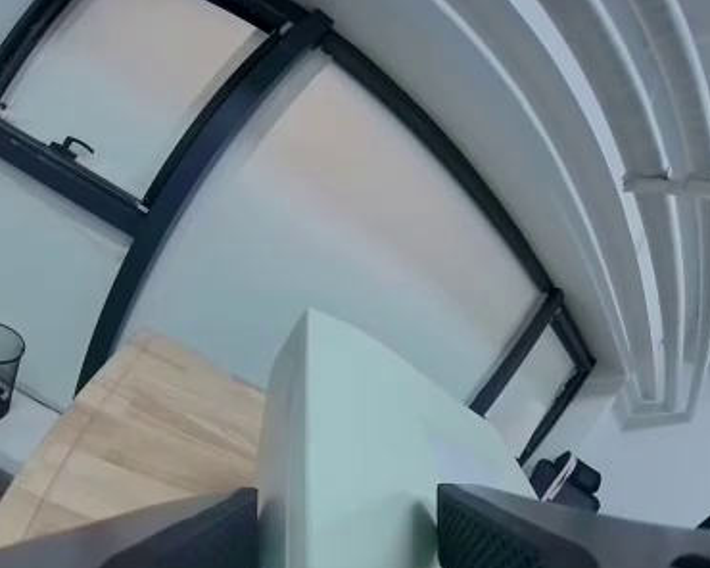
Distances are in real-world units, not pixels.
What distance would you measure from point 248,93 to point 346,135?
1.132 ft

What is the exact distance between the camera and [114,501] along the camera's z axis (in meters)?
0.178

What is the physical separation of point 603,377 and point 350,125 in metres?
2.178

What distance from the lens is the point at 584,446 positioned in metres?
1.442

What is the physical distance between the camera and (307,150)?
0.958 meters

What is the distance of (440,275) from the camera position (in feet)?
3.916

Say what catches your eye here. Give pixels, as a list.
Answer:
- windows (217,108)

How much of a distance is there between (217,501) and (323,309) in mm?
993

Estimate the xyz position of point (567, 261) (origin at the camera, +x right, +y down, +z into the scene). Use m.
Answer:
(0.955, -0.139, 1.173)

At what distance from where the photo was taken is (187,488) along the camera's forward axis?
9.92 inches

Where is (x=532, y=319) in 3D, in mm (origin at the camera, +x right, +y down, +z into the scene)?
(949, 156, 1411)

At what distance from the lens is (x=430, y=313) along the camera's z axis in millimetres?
1206

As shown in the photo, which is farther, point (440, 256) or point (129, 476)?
point (440, 256)

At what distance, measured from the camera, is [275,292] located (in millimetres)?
985

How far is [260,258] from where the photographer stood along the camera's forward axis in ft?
3.126

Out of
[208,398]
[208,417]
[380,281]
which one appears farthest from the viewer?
[380,281]

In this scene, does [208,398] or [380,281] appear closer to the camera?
[208,398]

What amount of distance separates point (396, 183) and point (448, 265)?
1.298 ft
